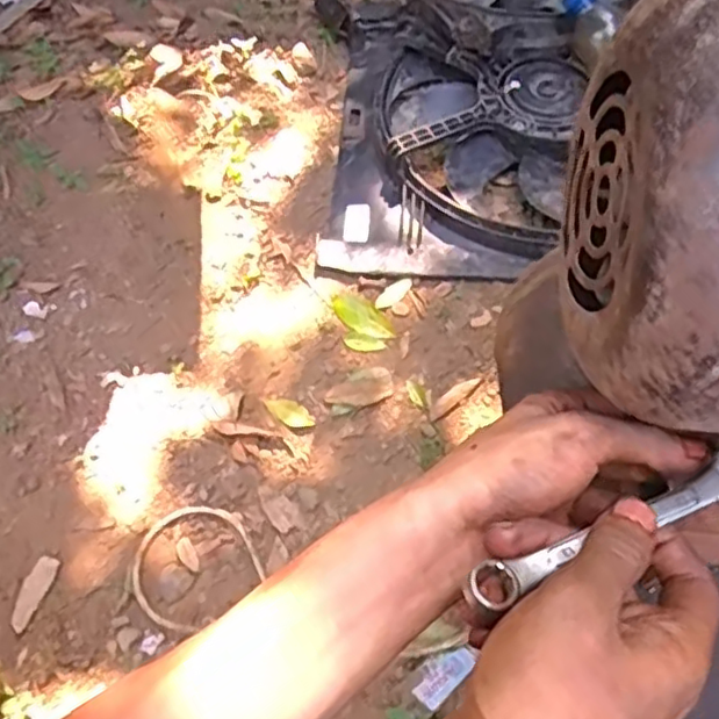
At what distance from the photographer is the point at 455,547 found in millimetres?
304

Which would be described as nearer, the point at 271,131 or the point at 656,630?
the point at 656,630

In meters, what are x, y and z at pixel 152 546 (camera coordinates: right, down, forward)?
(-0.185, 0.167, 0.667)

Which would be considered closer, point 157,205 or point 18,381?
point 18,381

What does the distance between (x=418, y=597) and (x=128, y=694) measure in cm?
12.0

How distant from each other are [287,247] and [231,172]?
0.13m

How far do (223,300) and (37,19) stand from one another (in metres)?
0.59

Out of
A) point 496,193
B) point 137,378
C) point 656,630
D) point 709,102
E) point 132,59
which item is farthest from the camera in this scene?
point 132,59

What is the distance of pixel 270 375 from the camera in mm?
757

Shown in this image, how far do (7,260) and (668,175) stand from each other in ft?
2.54

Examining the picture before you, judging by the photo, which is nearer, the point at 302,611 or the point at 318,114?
the point at 302,611

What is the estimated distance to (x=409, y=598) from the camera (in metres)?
0.31

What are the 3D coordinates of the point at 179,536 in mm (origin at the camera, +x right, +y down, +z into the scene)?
(-162, 159, 670)

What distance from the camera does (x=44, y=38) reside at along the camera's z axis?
3.343 feet

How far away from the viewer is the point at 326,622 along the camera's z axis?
0.30 m

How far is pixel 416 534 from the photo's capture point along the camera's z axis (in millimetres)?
301

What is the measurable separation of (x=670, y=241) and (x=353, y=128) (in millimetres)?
743

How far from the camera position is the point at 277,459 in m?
0.71

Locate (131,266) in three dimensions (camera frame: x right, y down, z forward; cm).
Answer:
(-25.2, -10.3, 83.0)

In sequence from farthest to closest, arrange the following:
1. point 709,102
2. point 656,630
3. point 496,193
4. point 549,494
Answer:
point 496,193
point 549,494
point 656,630
point 709,102

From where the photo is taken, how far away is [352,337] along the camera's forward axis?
0.78 metres

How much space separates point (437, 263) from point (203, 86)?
40.9 cm

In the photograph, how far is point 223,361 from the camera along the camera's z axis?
0.77 meters
